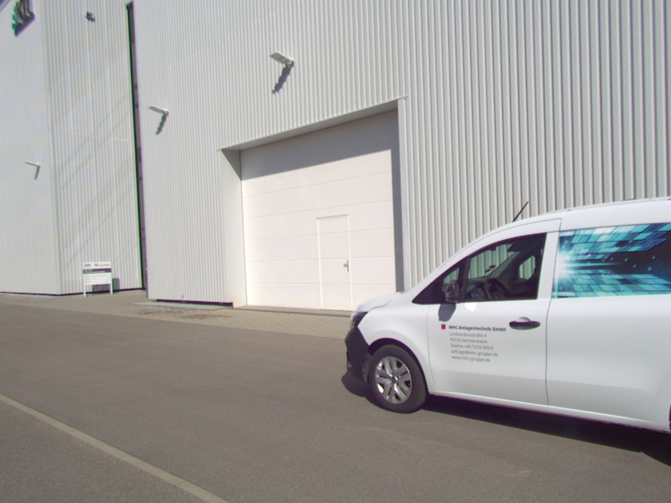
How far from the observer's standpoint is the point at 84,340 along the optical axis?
11131 millimetres

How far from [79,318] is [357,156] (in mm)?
9328

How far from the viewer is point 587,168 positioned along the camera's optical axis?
8.33 m

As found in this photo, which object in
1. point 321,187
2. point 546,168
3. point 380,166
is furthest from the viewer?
point 321,187

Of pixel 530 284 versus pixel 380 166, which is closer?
pixel 530 284

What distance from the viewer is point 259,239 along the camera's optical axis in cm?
1526

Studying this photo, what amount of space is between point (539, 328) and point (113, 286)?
25.5 meters

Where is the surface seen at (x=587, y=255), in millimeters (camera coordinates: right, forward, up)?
(1824, 3841, -32)

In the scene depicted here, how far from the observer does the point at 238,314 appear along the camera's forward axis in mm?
13955

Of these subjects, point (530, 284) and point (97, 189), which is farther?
point (97, 189)

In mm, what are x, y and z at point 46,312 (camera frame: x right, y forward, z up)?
(-9485, 18136, -1973)

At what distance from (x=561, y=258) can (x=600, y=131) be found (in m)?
5.14

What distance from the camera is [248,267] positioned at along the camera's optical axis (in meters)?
15.7

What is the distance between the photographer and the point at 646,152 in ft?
25.4

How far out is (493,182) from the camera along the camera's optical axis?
946 centimetres

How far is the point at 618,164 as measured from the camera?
7976 millimetres

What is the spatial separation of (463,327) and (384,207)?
7764mm

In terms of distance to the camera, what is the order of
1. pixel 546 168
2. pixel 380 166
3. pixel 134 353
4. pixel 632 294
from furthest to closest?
pixel 380 166
pixel 134 353
pixel 546 168
pixel 632 294

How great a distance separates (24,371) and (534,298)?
7.74 meters

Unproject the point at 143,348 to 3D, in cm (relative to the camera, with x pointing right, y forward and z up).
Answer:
(-339, 967, -168)

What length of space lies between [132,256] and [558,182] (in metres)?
22.9

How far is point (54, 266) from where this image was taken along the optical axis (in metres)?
24.7

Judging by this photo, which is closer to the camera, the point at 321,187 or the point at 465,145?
the point at 465,145
